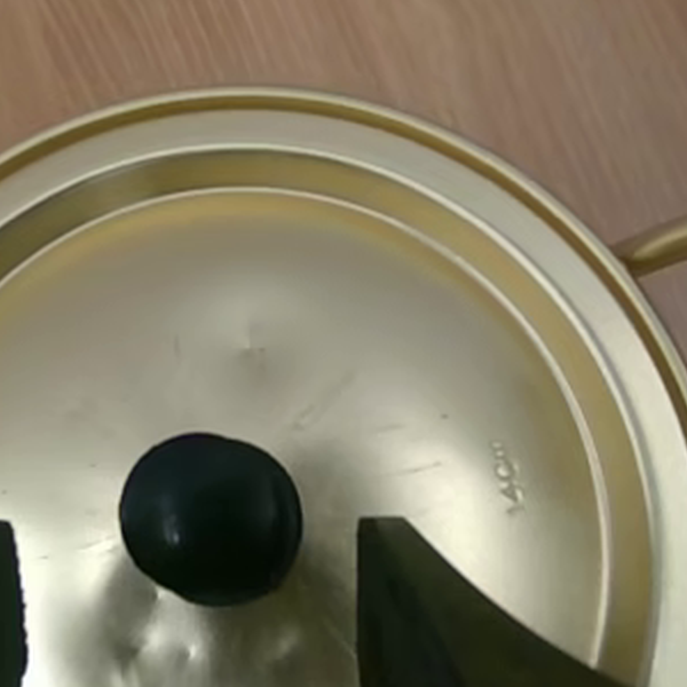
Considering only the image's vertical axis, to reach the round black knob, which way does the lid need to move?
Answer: down
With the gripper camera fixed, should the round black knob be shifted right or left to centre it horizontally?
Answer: right
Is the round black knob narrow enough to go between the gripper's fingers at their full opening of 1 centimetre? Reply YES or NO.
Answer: NO
